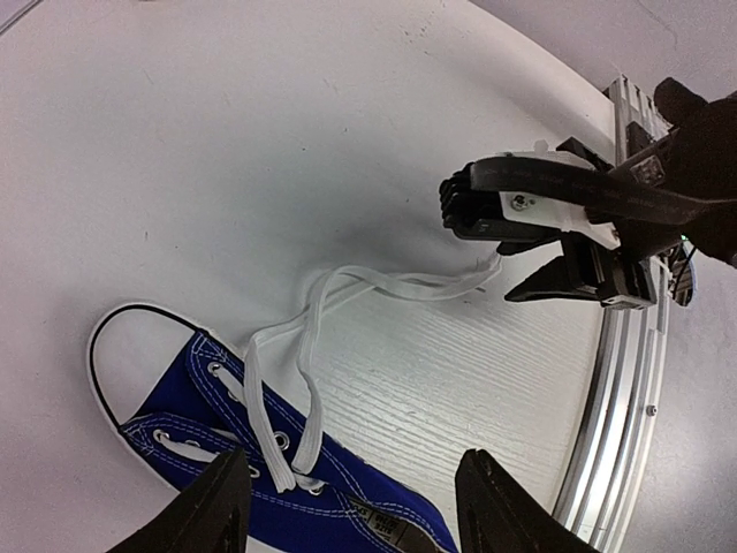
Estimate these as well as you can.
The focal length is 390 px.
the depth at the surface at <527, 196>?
170 millimetres
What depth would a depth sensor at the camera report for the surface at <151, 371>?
182 millimetres
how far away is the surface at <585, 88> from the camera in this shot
449 millimetres
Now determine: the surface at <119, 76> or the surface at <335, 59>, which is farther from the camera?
the surface at <335, 59>
